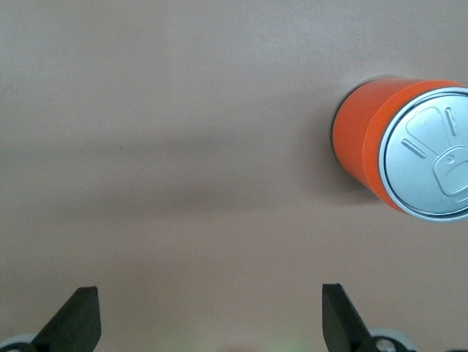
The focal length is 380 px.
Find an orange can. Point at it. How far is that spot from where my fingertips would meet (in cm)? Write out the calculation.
Where the fingertips would meet: at (211, 290), depth: about 16.4 cm
Orange can: at (431, 143), depth: about 44.1 cm
Ahead = object depth - fingertip depth = 44.1 - 16.4 = 27.7 cm
Right of the fingertips: about 23.9 cm
Down from the fingertips: about -7.0 cm
Distance = sqrt(ahead^2 + right^2 + down^2) = sqrt(27.7^2 + 23.9^2 + (-7.0)^2) = 37.2 cm
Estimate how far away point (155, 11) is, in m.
0.613
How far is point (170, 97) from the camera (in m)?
0.640
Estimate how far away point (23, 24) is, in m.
0.620
